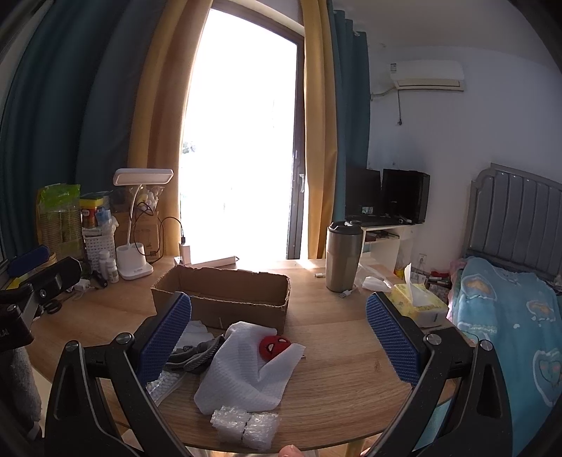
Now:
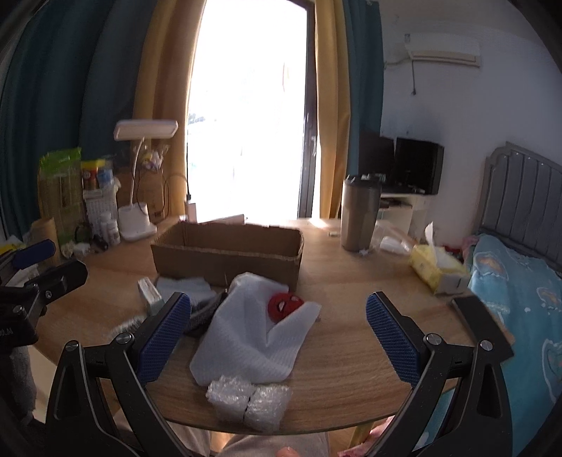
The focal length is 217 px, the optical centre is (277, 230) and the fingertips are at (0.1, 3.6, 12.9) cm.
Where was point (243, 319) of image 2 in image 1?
[238, 360]
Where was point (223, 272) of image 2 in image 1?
[218, 316]
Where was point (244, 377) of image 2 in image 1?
[241, 407]
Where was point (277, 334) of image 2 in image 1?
[267, 371]
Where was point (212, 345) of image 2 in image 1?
[213, 381]
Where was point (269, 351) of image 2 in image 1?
[261, 385]
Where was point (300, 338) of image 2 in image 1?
[287, 374]
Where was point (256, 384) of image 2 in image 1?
[251, 412]
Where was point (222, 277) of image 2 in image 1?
[217, 321]
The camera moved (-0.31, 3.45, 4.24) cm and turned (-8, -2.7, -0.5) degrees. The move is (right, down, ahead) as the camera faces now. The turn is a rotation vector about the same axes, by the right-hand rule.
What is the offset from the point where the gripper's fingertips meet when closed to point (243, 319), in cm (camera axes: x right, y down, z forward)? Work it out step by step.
Match in image 1: (238, 360)
Lens distortion: too large to triangulate
Depth by eye ≈ 22.4 cm
Right of the camera ≈ -3.7 cm
Down from the camera ≈ 9.9 cm
Offset = (right, down, depth) - fingertips = (-3.7, 9.9, 22.4) - (0.1, 3.6, 12.9) = (-3.8, 6.3, 9.5) cm
Between the fingers? no
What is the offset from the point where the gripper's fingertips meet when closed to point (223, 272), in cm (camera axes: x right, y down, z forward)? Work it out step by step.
Match in image 1: (218, 316)
Lens distortion: too large to triangulate
Depth by eye ≈ 32.9 cm
Right of the camera ≈ -8.4 cm
Down from the camera ≈ 6.7 cm
Offset = (right, down, depth) - fingertips = (-8.4, 6.7, 32.9) - (0.1, 3.6, 12.9) = (-8.5, 3.1, 20.0) cm
Between the fingers? no
